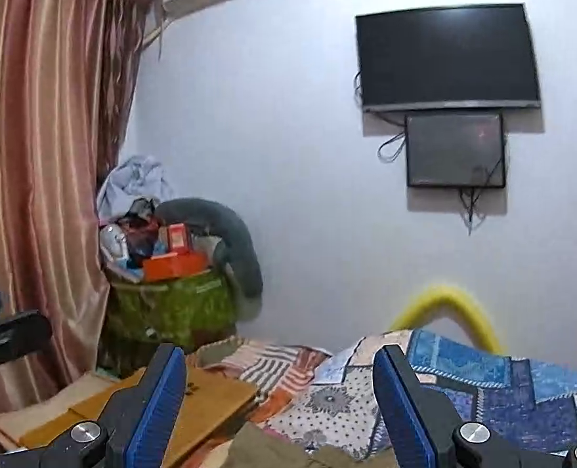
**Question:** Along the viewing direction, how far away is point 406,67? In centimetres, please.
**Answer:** 146.8 cm, roughly.

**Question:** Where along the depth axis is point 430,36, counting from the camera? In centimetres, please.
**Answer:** 140.2 cm, roughly.

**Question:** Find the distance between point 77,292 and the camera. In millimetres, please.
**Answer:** Around 1687 mm.

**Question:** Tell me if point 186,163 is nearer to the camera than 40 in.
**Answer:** no

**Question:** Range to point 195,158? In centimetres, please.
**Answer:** Maybe 205.1 cm.

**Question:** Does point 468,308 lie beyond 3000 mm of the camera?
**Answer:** no

